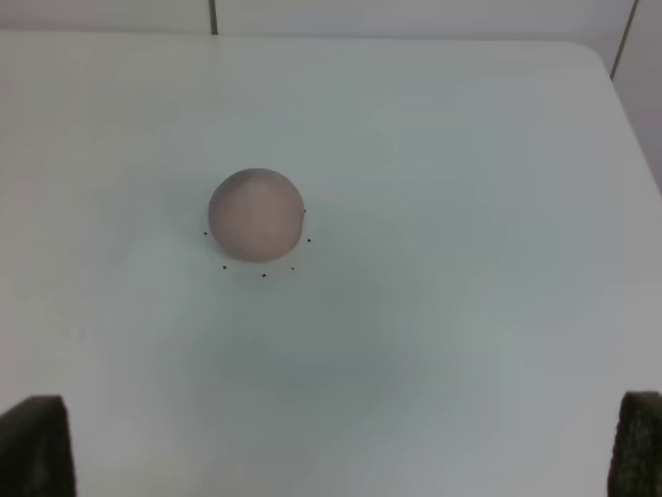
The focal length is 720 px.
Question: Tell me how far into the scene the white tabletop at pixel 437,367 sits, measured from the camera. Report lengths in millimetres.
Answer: 465

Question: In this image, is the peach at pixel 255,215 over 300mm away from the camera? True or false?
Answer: True

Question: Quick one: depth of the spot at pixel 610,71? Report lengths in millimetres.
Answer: 808

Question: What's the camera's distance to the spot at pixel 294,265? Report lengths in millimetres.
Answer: 522

